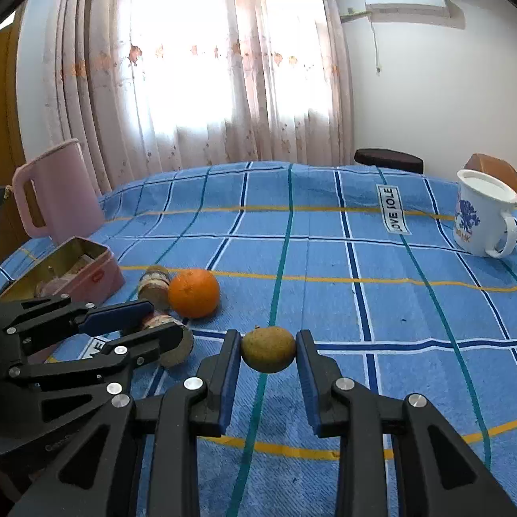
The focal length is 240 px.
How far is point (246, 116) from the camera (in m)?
1.205
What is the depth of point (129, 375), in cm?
9.7
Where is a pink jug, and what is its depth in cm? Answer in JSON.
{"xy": [65, 194], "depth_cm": 34.9}
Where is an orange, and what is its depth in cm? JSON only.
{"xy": [193, 291], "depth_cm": 19.3}
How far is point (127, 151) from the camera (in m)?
0.886
